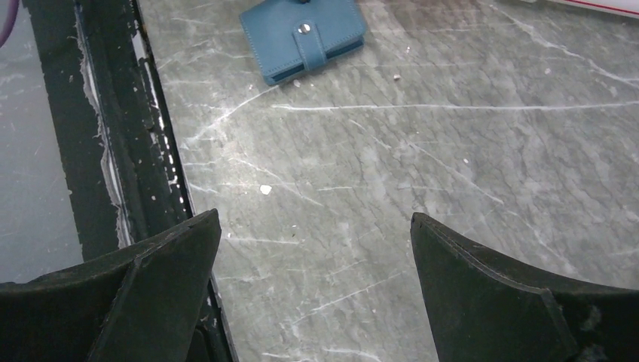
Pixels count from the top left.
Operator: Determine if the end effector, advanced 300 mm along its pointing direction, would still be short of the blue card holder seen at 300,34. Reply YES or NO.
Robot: NO
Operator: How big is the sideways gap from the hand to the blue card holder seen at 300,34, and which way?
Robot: Left: 18 mm
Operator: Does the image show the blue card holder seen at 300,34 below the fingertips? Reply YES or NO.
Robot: NO
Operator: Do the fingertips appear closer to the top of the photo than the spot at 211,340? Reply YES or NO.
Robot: YES
